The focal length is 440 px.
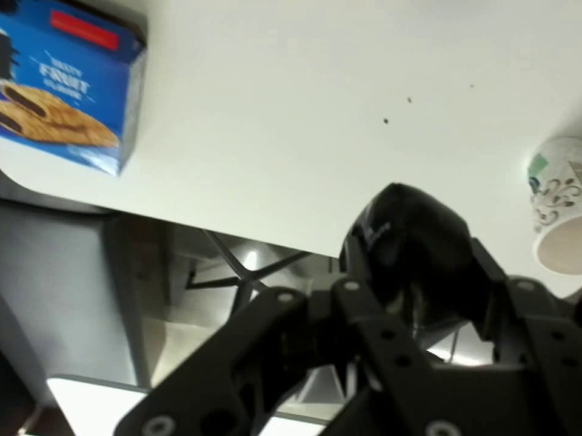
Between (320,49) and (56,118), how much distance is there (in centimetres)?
24.2

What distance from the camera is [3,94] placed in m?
0.40

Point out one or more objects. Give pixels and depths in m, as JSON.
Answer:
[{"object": "patterned cup", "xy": [572, 191], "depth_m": 0.358}, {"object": "blue box", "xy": [57, 87], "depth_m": 0.392}]

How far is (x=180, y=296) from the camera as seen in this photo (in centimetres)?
197.8

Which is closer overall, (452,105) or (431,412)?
(431,412)

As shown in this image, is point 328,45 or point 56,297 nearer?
point 328,45

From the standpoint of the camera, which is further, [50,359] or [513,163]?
[50,359]

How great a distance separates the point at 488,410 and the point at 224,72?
397 mm

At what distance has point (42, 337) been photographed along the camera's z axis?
4.406ft

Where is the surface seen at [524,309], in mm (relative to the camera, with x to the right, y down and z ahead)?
(59, 23, 108)

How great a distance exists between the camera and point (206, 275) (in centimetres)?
184.8

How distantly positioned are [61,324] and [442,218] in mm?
1345

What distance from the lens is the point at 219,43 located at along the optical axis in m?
0.40

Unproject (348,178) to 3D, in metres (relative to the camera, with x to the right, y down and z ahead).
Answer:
(0.065, -0.045, 0.498)

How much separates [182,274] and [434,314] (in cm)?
180.2

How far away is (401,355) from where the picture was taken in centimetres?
8.8

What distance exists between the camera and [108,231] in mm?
1013

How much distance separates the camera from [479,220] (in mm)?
515
